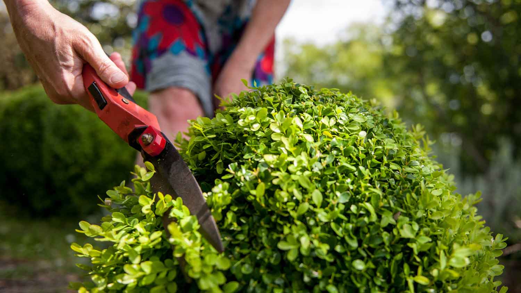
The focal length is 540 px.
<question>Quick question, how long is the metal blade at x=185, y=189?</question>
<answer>6.1 inches, roughly.</answer>
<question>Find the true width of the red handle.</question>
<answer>I'd estimate 1.8 inches.</answer>
